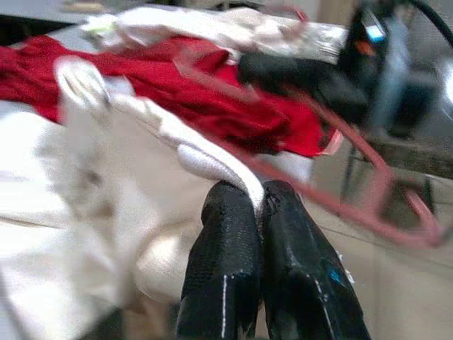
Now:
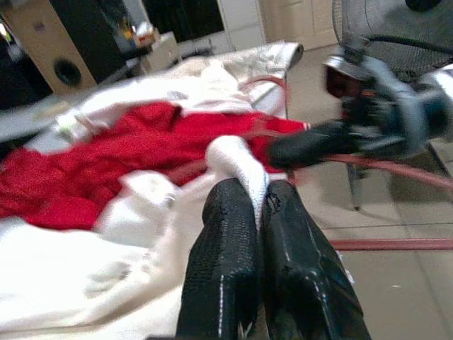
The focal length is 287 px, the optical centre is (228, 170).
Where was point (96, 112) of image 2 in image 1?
[137, 27]
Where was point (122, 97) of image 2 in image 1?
[167, 21]
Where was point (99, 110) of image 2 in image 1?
[140, 26]
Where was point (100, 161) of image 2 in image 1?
[129, 79]
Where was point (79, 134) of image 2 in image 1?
[111, 42]
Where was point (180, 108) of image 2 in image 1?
[228, 55]
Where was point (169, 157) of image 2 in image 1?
[206, 101]
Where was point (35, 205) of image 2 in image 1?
[49, 98]
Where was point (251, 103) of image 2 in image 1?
hidden
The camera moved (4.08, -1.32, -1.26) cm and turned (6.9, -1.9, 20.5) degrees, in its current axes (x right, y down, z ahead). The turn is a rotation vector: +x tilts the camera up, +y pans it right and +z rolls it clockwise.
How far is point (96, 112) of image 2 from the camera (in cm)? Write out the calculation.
Match in image 1: (137, 27)
Lens distortion: small
With the camera's turn undone = (137, 27) rotated by (-6.9, 1.9, -20.5) degrees = (115, 105)
Parallax in x = 115 − 96 = 19 px
Pixels from centre = 115 − 228 = -113 px
Depth = (focal length × move right − pixels from centre × move ahead) / parallax = (287 × 4.08 − (-113) × (-1.26)) / 19 = (1170.96 − 142.38) / 19 = 1028.58 / 19 = 54.1 cm
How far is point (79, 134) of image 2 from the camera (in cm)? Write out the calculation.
Match in image 1: (111, 42)
Lens distortion: small
With the camera's turn undone = (111, 42) rotated by (-6.9, 1.9, -20.5) degrees = (96, 126)
Parallax in x = 96 − 79 = 17 px
Pixels from centre = 96 − 228 = -132 px
Depth = (focal length × move right − pixels from centre × move ahead) / parallax = (287 × 4.08 − (-132) × (-1.26)) / 17 = (1170.96 − 166.32) / 17 = 1004.64 / 17 = 59.1 cm
